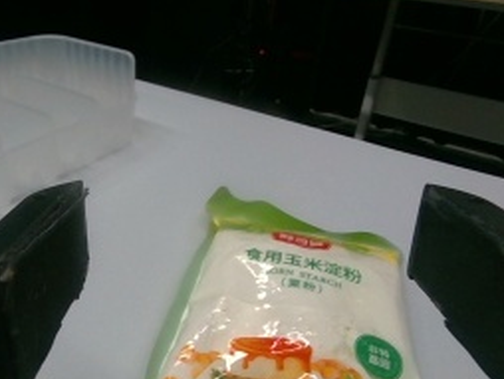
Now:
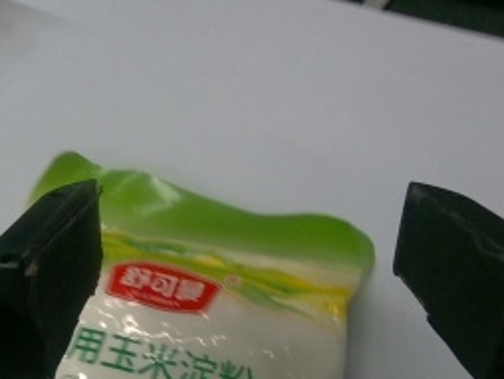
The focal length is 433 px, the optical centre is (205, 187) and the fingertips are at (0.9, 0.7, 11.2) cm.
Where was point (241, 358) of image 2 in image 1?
[353, 266]
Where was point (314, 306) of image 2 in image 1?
[382, 256]
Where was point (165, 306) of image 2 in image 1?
[307, 246]
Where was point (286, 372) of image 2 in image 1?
[378, 279]
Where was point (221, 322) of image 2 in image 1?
[338, 253]
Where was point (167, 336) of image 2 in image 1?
[313, 256]
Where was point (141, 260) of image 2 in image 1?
[285, 232]
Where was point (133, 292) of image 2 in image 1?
[288, 241]
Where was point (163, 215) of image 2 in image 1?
[283, 222]
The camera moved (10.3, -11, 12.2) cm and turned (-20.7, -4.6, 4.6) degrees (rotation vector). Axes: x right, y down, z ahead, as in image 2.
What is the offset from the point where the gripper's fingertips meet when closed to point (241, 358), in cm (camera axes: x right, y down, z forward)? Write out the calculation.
Match in image 1: (353, 266)
Lens distortion: small
Without the rotation = (353, 266) rotated by (20.7, 4.6, -4.6) degrees = (394, 94)
Parallax in y = 94 - 358 = -264 px
Pixels from centre = 94 - 187 = -93 px
Depth = (focal length * move down - pixels from centre * move ahead) / parallax = (433 * (-11) - (-93) * 12.2) / (-264) = (-4763 - (-1134.6)) / (-264) = -3628.4 / (-264) = 13.7 cm
Right of the camera = (x - centre x) * depth / focal length = (241 - 205) * 13.7 / 433 = 1.1 cm
Down from the camera = (y - centre y) * depth / focal length = (358 - 187) * 13.7 / 433 = 5.4 cm
Offset = (right, down, depth) - fingertips = (1.1, 5.4, 13.7) - (0.9, 0.7, 11.2) = (0.2, 4.7, 2.5) cm
Between the fingers? no
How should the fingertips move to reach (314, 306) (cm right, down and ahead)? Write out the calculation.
Match in image 1: (382, 256)
Lens distortion: small
Without the rotation = (382, 256) rotated by (20.7, 4.6, -4.6) degrees = (426, 81)
Parallax in y = 81 - 306 = -225 px
Pixels from centre = 81 - 187 = -106 px
Depth = (focal length * move down - pixels from centre * move ahead) / parallax = (433 * (-11) - (-106) * 12.2) / (-225) = (-4763 - (-1293.2)) / (-225) = -3469.8 / (-225) = 15.4 cm
Right of the camera = (x - centre x) * depth / focal length = (314 - 205) * 15.4 / 433 = 3.9 cm
Down from the camera = (y - centre y) * depth / focal length = (306 - 187) * 15.4 / 433 = 4.2 cm
Offset = (right, down, depth) - fingertips = (3.9, 4.2, 15.4) - (0.9, 0.7, 11.2) = (3.0, 3.5, 4.2) cm
Between the fingers? no
